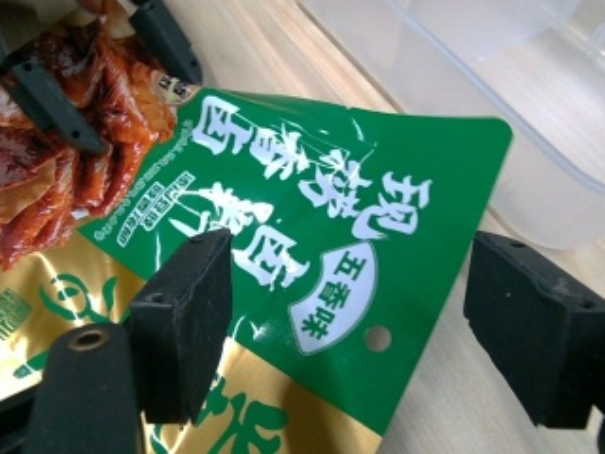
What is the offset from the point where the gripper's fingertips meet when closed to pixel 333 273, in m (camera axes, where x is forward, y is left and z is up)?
(0.032, 0.000, -0.010)

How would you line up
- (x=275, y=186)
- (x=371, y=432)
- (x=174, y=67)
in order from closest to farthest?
(x=371, y=432)
(x=275, y=186)
(x=174, y=67)

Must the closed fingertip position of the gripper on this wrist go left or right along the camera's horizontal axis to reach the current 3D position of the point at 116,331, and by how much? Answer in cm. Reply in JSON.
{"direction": "left", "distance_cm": 4.0}

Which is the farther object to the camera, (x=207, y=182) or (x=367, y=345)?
(x=207, y=182)

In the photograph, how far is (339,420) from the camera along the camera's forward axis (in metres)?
0.132

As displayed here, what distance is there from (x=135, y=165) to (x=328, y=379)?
0.368ft

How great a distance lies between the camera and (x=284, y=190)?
0.515 ft

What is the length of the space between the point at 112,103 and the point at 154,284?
136mm

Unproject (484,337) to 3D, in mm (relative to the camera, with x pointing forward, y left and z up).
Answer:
(90, -41, -25)

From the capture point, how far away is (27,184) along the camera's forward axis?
162 millimetres

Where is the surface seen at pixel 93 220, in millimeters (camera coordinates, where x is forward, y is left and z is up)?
(157, 79, 3)

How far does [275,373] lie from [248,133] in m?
0.091

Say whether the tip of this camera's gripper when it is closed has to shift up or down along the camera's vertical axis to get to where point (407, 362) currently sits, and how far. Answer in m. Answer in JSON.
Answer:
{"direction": "down", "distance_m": 0.039}

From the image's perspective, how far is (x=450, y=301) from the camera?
0.509 ft

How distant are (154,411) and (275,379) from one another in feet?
0.242

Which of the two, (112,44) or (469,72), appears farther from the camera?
(112,44)

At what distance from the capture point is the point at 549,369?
0.230ft

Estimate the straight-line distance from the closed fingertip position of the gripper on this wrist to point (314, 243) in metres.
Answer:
0.037

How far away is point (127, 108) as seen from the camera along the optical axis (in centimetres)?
17.5

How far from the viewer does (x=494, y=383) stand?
14.1 centimetres

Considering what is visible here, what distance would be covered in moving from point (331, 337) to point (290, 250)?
0.034 meters

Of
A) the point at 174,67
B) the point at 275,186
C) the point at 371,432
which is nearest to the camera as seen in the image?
the point at 371,432

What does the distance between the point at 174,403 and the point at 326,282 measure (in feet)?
0.268

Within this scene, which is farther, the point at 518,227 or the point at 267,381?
the point at 518,227

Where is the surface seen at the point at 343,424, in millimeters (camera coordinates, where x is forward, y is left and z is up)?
(132, -13, -64)

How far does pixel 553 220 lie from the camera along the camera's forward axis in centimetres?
14.5

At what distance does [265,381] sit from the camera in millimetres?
138
